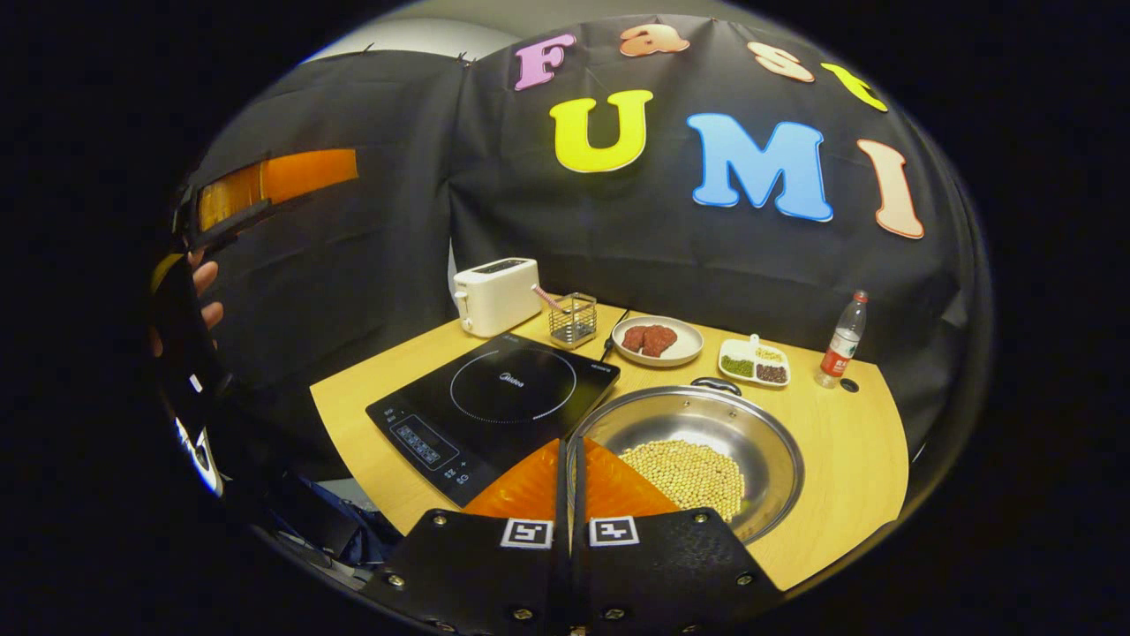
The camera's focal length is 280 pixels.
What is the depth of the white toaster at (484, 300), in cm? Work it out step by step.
Real size ≈ 18.7 cm
Edge pixels: (458, 308), (531, 288)
Apparent size = √((531 − 458)² + (308 − 288)²) = 76 px
Distance from the camera = focal length × real size / apparent size = 280 × 18.7 / 76 = 68.9 cm
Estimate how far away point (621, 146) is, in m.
0.60
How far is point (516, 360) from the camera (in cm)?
48.6
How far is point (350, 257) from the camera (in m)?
0.88
